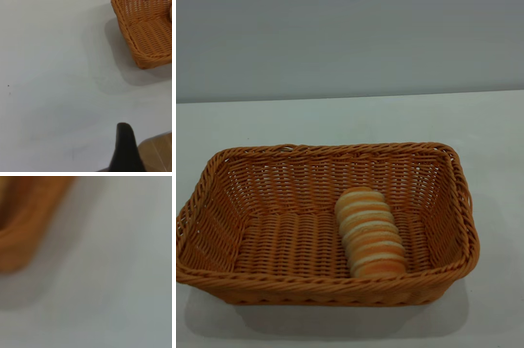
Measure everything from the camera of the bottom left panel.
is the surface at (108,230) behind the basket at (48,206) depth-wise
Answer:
yes
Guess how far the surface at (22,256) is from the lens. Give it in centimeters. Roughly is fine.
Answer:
Looks like 47 cm.
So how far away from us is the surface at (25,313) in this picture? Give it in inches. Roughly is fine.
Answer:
The surface at (25,313) sits about 19 in away.
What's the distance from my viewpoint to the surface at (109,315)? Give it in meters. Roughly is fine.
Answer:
That's 0.48 m.
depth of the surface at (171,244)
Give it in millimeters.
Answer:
I'd say 522 mm.
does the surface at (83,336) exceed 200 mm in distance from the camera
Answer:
yes
